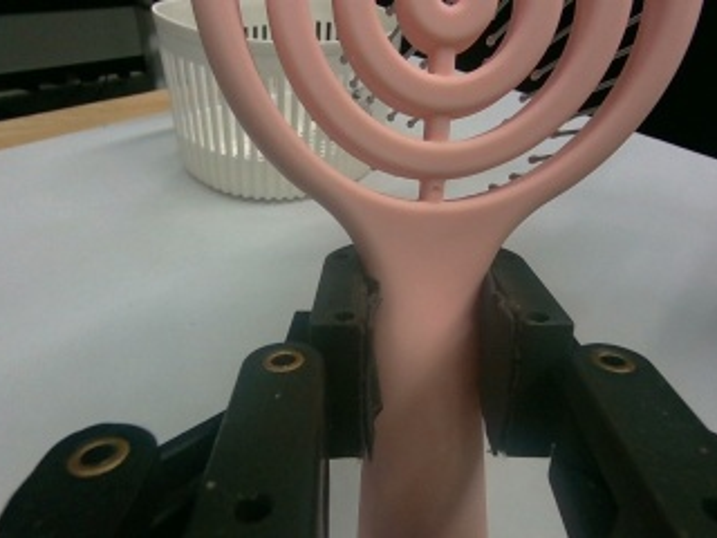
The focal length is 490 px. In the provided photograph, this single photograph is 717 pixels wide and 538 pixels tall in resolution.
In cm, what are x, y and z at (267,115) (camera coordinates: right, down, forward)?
(-1.4, -2.4, 7.7)

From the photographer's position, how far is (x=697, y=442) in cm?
5.3

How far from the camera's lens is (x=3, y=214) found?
28.8cm

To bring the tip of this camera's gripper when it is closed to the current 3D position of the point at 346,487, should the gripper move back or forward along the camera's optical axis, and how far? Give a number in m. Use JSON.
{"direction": "forward", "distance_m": 0.065}

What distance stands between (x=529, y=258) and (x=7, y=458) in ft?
0.90

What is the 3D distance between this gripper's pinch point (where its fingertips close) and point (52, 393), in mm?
165

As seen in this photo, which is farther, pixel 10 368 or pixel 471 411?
pixel 10 368

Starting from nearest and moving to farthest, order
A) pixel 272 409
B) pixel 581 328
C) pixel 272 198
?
pixel 272 409 < pixel 581 328 < pixel 272 198

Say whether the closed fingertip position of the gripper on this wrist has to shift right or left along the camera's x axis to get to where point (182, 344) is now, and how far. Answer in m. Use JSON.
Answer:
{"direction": "left", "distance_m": 0.093}

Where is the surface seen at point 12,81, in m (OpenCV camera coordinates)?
(-1.049, -0.568, 1.499)

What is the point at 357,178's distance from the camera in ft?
1.17

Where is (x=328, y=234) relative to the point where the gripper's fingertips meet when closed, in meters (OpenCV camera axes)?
(-0.032, -0.029, 0.190)

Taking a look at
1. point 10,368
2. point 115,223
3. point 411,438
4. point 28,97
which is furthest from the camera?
point 28,97

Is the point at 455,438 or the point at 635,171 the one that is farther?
the point at 635,171

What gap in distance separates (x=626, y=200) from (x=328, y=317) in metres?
0.38

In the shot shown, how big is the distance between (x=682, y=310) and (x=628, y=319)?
0.131 ft

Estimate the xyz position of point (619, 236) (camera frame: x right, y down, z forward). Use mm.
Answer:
(183, -23, 334)

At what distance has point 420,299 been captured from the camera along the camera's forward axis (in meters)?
0.09

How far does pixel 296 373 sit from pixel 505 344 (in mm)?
33

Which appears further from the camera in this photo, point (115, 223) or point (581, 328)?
point (115, 223)

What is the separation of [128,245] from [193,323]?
76 millimetres

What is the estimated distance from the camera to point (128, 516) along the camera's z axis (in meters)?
0.05

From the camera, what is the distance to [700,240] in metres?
0.34

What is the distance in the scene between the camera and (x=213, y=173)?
31.7cm

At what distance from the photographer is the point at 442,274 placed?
0.09 metres

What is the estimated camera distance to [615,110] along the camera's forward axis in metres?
0.08

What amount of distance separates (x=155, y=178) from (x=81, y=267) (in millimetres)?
98
